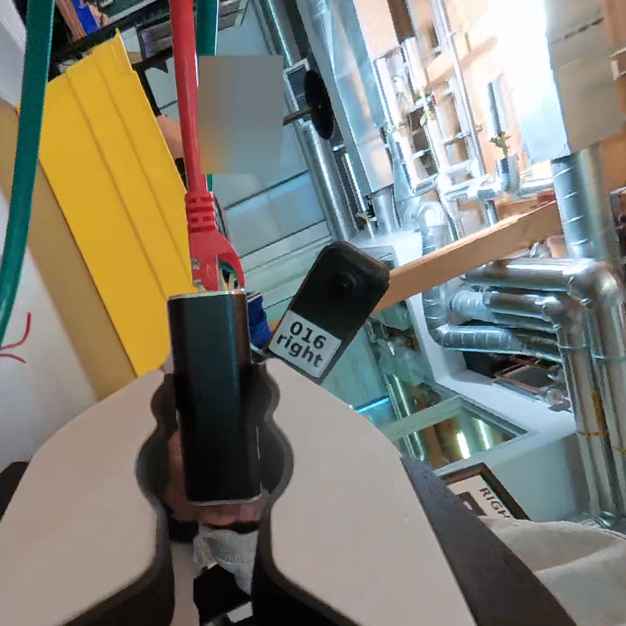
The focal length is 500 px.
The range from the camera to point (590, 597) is 354 mm.
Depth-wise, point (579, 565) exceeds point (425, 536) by 302 mm.
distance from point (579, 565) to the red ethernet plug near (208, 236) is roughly 389 mm
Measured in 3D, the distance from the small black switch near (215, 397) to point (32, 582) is 69 mm.
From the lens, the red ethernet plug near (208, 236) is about 136 mm away.
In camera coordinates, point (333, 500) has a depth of 82 mm.
